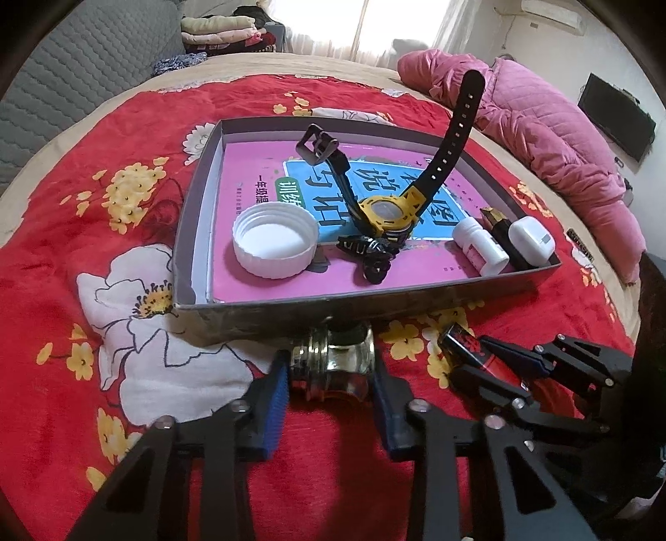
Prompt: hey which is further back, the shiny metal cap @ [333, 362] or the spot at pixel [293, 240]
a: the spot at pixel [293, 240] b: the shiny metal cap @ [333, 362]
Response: a

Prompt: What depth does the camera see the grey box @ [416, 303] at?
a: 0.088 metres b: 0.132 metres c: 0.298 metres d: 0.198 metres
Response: b

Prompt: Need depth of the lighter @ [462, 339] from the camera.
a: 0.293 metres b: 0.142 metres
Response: b

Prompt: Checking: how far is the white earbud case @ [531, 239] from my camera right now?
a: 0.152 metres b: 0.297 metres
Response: a

